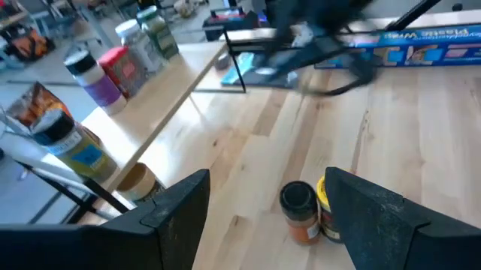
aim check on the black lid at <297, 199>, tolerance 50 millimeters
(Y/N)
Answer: N.
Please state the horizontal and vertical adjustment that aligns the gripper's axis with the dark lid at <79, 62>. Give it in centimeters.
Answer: Go 27.5 centimeters left and 3.6 centimeters up.
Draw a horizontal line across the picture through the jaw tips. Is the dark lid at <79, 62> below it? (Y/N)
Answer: N.
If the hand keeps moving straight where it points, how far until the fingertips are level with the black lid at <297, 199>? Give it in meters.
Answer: 0.152 meters or so.
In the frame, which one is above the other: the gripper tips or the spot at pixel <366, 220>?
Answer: In the frame, the gripper tips are above the spot at pixel <366, 220>.
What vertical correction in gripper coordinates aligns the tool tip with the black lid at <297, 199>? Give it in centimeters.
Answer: Move 11.4 centimeters down.
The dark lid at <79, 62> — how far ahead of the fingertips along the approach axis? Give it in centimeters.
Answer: Roughly 31.0 centimeters.
